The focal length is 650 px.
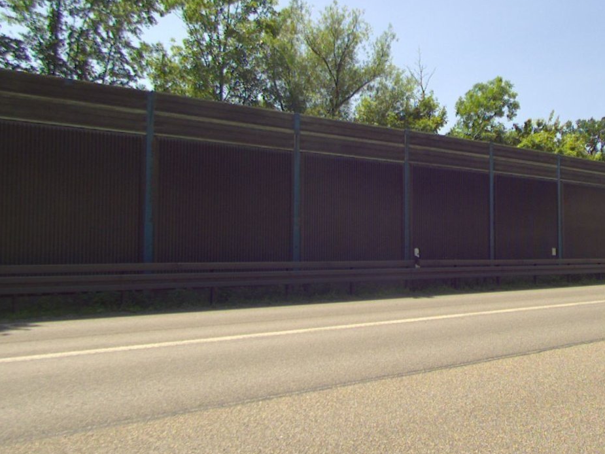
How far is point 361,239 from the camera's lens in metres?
18.8

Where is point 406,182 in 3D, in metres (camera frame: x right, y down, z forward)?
(3.24, -1.33, 19.95)

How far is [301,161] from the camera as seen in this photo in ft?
58.8

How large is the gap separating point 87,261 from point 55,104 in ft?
10.8

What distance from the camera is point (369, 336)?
9.87 meters

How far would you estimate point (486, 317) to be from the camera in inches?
477

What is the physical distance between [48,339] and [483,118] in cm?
2426

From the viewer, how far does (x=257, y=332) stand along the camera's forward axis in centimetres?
1051

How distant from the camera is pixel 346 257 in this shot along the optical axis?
60.8 feet

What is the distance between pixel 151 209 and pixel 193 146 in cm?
181

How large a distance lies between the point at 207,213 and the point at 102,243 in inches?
98.8

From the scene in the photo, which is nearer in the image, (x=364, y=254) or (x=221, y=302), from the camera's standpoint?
(x=221, y=302)

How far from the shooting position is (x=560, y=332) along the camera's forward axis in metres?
9.95

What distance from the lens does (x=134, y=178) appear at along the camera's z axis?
50.6ft

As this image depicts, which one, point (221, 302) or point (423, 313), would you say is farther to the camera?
point (221, 302)

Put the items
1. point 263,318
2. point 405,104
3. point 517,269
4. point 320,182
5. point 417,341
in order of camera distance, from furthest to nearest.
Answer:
point 405,104 → point 517,269 → point 320,182 → point 263,318 → point 417,341

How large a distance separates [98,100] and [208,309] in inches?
205

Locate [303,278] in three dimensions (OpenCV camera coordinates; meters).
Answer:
(0.07, 1.22, 16.22)

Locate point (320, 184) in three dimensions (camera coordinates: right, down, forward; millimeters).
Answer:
(531, -1144, 18138)

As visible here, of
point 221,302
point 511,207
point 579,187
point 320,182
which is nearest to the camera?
point 221,302

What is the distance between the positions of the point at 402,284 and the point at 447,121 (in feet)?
47.3

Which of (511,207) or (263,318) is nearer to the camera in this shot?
(263,318)

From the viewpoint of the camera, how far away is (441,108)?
97.9 feet
